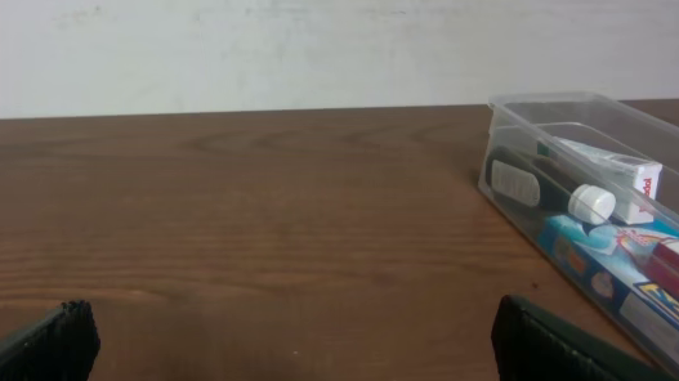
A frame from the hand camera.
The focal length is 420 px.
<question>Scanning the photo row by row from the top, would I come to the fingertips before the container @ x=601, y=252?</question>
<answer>No.</answer>
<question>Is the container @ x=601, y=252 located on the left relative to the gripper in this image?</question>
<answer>no</answer>
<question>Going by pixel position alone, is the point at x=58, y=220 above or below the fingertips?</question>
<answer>In the image, the point at x=58, y=220 is above the fingertips.</answer>
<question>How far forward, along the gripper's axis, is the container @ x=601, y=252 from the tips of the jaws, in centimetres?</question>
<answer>In the pointing direction, the distance still to close between the jaws and the container @ x=601, y=252 is 18.5 centimetres.</answer>
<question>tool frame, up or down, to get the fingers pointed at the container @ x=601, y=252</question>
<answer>In the gripper's own frame, the vertical direction toward the container @ x=601, y=252 is down.</answer>
